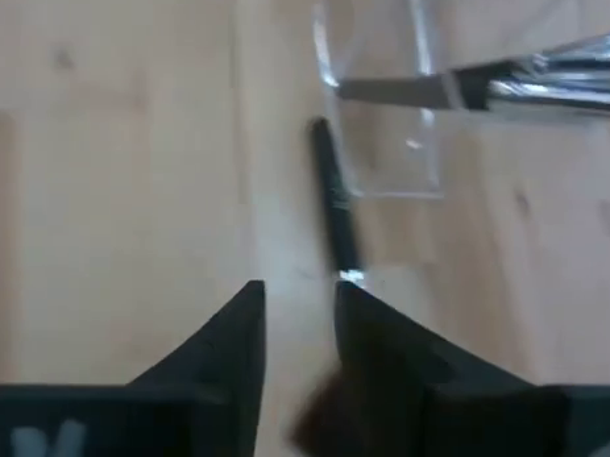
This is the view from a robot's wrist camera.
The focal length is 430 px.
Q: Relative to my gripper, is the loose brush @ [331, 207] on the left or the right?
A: right
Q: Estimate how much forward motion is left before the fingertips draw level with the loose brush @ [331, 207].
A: 89 millimetres
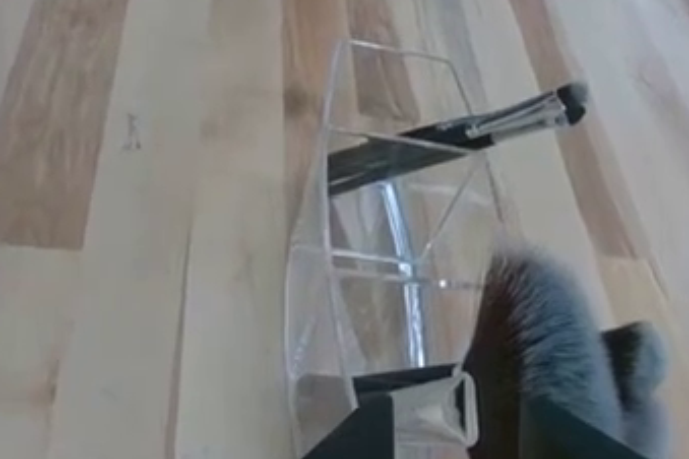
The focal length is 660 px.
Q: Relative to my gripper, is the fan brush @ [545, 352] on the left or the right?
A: right
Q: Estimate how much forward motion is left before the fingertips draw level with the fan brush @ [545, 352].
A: 36 millimetres
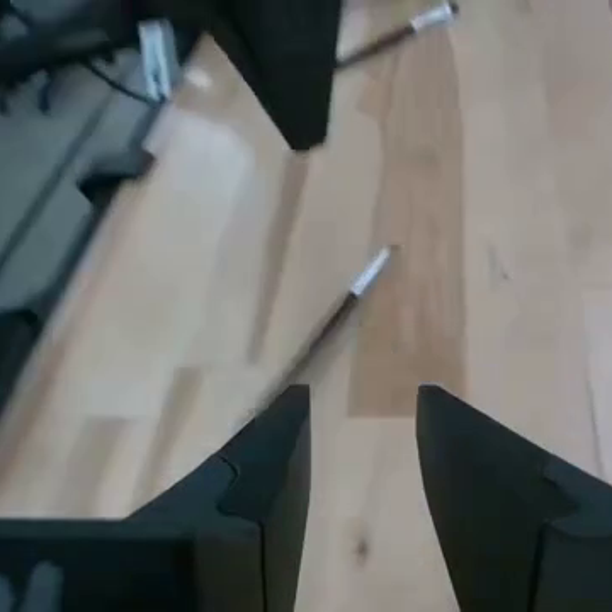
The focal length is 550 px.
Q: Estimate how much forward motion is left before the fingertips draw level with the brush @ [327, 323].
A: 138 millimetres
